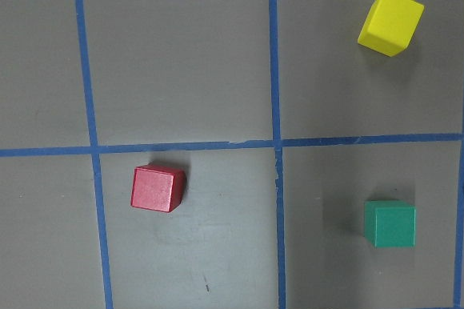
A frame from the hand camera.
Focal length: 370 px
Query: Keeping the red block at pixel 158,186 where it is, which way must the green cube at pixel 390,219 be moved to reach it, right or left?
Result: Left
Query: Relative position in the image: is the red block at pixel 158,186 right or left of the yellow cube at pixel 392,22?
Result: Left
Query: To land on the yellow cube at pixel 392,22, should the green cube at pixel 390,219 move up or down on screen?
Result: Up
Query: Is the red block at pixel 158,186 too wide to fit between the fingers when they open to 10 cm? (Y/N)
Result: N
Query: Judging by the image, which way, down or up, should the red block at pixel 158,186 go to reach the yellow cube at pixel 392,22?
Result: Up
